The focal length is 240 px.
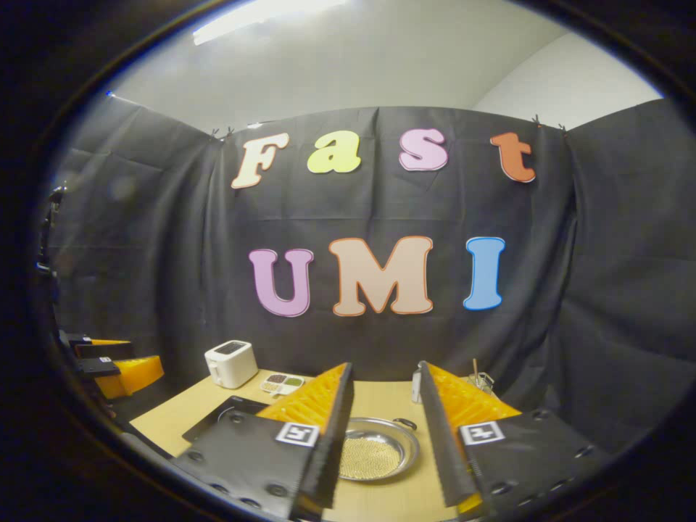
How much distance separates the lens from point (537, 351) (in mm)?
711

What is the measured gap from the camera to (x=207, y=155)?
3.268ft

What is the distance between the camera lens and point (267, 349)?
915 mm

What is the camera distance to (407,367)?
0.813m

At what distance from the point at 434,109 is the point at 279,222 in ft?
3.107

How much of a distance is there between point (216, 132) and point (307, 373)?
1.537 metres

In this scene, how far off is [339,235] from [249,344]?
0.635 meters

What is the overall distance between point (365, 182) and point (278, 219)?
0.383m

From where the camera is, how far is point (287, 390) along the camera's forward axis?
74.1cm

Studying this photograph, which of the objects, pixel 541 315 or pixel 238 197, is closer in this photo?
pixel 541 315

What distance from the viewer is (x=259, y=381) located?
0.809m

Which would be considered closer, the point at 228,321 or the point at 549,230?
the point at 549,230

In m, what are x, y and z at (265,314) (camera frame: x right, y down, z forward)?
(-0.352, 0.248, 0.918)

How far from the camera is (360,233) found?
0.851 metres

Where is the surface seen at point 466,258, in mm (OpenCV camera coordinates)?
(433, -13, 777)

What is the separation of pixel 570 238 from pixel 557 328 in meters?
0.466

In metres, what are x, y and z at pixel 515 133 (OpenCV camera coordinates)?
(0.765, -0.721, 0.747)

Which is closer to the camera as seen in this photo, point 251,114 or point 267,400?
point 267,400

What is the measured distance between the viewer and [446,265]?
0.790 metres

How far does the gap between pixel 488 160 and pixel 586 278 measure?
712mm

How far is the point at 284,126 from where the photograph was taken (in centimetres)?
97.2
